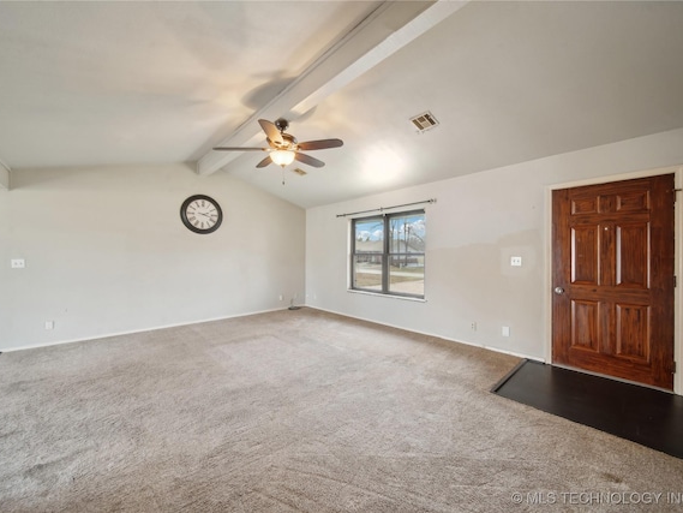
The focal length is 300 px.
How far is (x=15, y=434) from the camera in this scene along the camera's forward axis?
2.17m

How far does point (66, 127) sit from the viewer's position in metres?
3.04

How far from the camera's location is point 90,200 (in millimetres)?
4532

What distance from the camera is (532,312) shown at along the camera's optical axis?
3500 millimetres

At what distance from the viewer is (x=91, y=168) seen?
4528 millimetres

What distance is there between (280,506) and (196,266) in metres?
4.70

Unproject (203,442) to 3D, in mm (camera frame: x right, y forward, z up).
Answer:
(-939, 2050, -1270)

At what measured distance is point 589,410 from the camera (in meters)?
2.40

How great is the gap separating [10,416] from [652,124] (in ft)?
19.5

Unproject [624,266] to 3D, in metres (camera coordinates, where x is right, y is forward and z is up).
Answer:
(2.85, 2.93, -0.10)

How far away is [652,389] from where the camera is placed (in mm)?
2722

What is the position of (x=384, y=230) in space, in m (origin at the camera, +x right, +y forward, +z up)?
(0.80, 5.41, 0.48)

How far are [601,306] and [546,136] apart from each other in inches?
74.0

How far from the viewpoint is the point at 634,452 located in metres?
1.88

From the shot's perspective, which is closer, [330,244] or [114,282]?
[114,282]

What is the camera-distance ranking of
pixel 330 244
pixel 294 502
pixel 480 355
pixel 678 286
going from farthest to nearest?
pixel 330 244 → pixel 480 355 → pixel 678 286 → pixel 294 502

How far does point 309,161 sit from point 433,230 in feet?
7.17

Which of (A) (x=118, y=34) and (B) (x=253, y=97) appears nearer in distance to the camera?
(A) (x=118, y=34)

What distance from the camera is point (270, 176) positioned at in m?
5.55

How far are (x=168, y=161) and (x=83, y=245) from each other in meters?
1.79

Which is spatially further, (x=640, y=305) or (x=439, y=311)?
(x=439, y=311)

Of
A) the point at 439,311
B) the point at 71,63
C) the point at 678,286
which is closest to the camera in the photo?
the point at 71,63

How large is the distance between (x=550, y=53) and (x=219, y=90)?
2.69m
